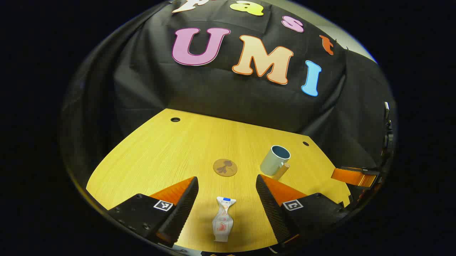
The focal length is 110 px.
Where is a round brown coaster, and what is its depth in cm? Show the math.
Location: (225, 167)
Endpoints: (212, 168), (237, 168)
Size in the image = 237 - 212 = 25 px
Physical size ≈ 8.2 cm
Depth = focal length · physical size / size in the image = 110 · 8.2 / 25 = 36.1 cm
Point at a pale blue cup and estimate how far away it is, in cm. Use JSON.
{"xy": [275, 159], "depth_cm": 31.2}
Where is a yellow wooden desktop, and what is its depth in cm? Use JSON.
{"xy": [171, 153], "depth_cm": 35.7}
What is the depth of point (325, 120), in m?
0.672
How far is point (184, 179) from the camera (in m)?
0.281
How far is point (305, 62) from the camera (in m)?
0.456
